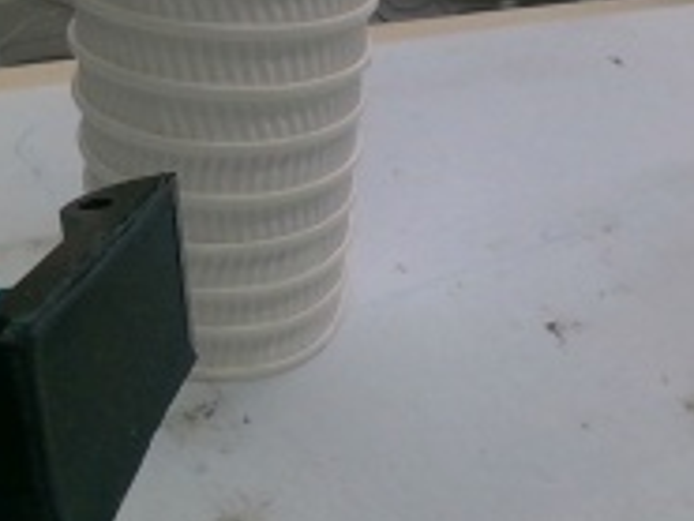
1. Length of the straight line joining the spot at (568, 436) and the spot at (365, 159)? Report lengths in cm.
16.8
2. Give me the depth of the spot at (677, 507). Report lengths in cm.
21.2
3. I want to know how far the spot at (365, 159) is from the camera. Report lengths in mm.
357
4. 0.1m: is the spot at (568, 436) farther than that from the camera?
yes
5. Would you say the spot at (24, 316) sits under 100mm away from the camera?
yes
